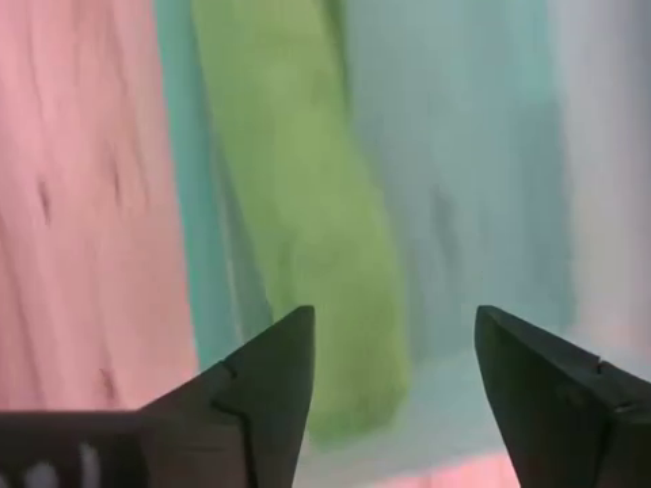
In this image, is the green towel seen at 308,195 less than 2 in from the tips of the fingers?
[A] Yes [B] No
[B] No
